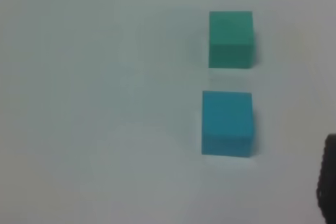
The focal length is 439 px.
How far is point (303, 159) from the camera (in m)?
0.371
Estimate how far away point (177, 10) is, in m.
0.494
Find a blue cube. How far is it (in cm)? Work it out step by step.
Position in the image: (227, 121)
Edge pixels: (227, 155), (228, 92)
Size in the image = sqrt((228 - 227)^2 + (155 - 92)^2) = 63 px
Actual size: about 5.4 cm
Distance from the camera = focal length * actual size / size in the image = 439 * 5.4 / 63 = 37.6 cm
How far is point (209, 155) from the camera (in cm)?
38.1
